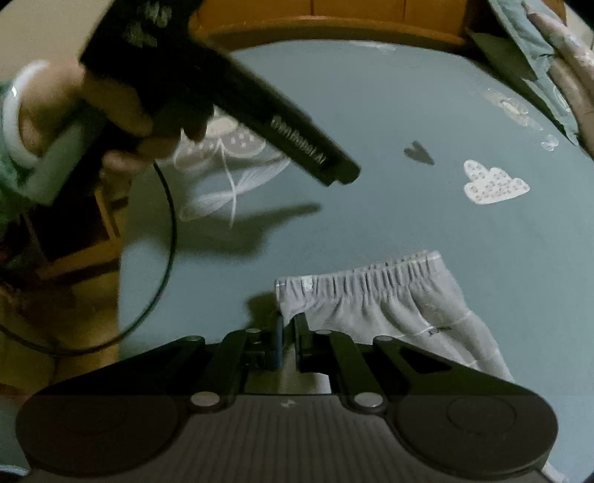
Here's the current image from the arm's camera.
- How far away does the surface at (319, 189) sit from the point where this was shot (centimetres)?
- 23.5 centimetres
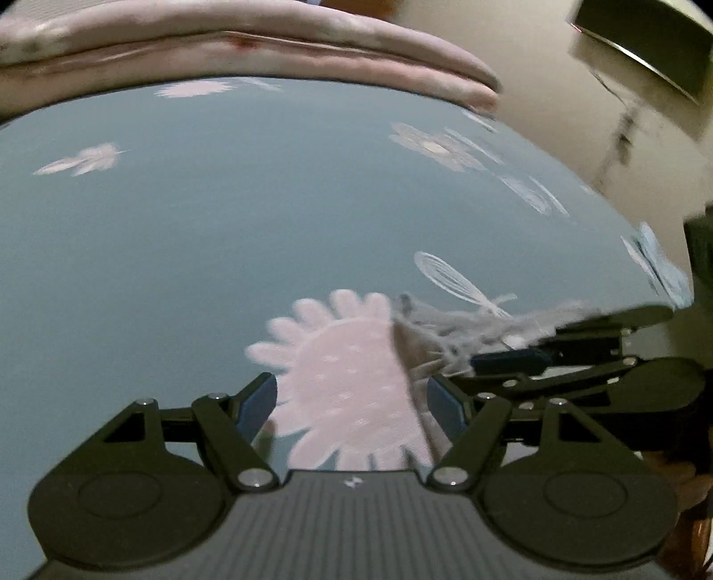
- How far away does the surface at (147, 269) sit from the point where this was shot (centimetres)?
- 21.0 centimetres
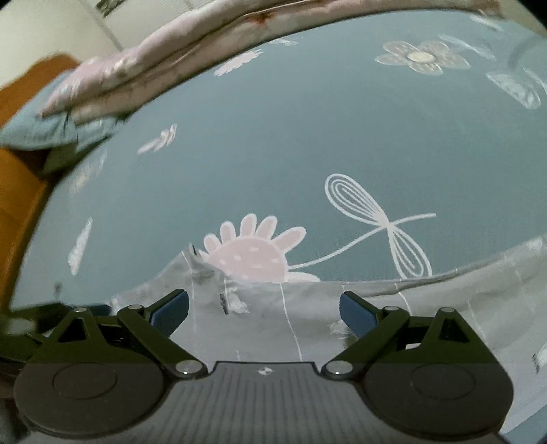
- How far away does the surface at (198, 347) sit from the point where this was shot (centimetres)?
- 21.3 centimetres
